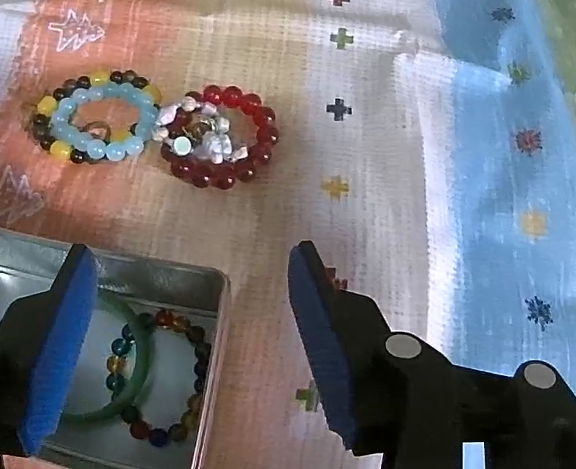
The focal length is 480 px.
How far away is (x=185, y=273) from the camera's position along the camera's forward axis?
7.23 inches

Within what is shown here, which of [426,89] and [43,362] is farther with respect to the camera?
[426,89]

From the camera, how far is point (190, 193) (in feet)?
0.871

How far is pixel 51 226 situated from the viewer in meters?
0.247

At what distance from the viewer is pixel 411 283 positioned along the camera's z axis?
0.799ft

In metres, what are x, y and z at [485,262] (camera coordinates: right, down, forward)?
(0.118, 0.020, 0.267)

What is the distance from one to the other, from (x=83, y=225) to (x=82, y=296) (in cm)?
16.0

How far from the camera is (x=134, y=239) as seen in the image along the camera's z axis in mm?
252

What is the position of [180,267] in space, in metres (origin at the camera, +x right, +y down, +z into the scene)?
(-0.041, 0.013, 0.180)

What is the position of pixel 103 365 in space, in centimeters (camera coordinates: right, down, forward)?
(-8.8, 6.9, 22.0)

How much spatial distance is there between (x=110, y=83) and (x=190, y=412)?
0.209 m

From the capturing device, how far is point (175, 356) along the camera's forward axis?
22.7 centimetres

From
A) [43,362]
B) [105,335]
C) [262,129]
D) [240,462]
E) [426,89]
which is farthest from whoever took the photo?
[426,89]

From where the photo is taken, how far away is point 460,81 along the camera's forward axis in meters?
0.305

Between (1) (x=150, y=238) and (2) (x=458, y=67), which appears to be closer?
(1) (x=150, y=238)

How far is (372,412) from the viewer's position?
0.258 feet

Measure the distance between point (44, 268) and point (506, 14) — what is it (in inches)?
14.85

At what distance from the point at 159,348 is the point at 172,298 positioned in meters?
0.030

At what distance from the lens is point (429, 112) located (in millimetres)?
296

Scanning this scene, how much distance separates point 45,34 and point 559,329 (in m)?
0.394

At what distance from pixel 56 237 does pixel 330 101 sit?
185 mm

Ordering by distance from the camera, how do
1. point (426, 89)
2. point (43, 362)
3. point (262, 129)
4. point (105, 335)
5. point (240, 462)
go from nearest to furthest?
point (43, 362) → point (240, 462) → point (105, 335) → point (262, 129) → point (426, 89)

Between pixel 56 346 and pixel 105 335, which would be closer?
pixel 56 346
